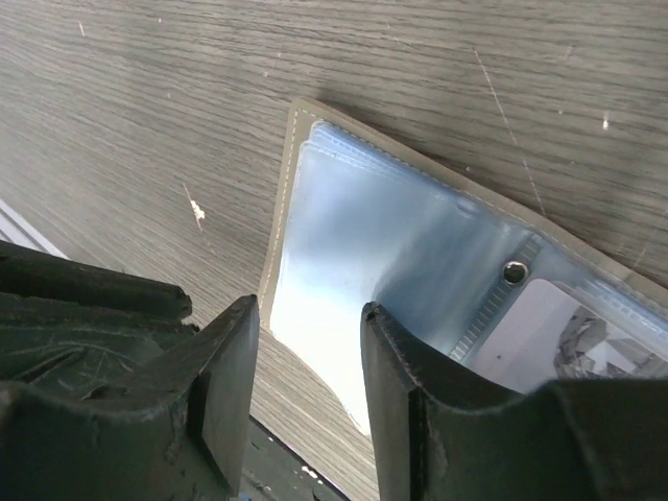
Query: how far away is pixel (400, 318) from the camera in this shot
No need to be exact. Tell me briefly.
Result: Close to 6 inches.
Query: I'm trying to figure out if pixel (308, 199) or pixel (446, 378) is closer to the camera. Which? Answer in a sentence.
Result: Pixel (446, 378) sits closer.
Query: Between pixel (110, 33) and pixel (616, 207), what's the distance? No need to be exact. Answer in a sentence.
Result: That's roughly 9 inches.
Query: What's the depth of pixel (110, 33) in this frame? No need to be exact. Tell me briefly.
Result: About 8 inches.
Query: how far pixel (400, 318) from pixel (308, 199)
No need to be exact. Tell me briefly.
Result: Just about 2 inches.
Query: need distance pixel (446, 378) to pixel (333, 122)
No need to be exact. Tell me briefly.
Result: Best guess: 4 inches.
Query: How far from the camera would you say pixel (333, 122) is? No need to be exact. Answer in a sentence.
Result: The depth is 6 inches.
Query: is the camera less than 2 inches away from pixel (616, 207)
Result: nope
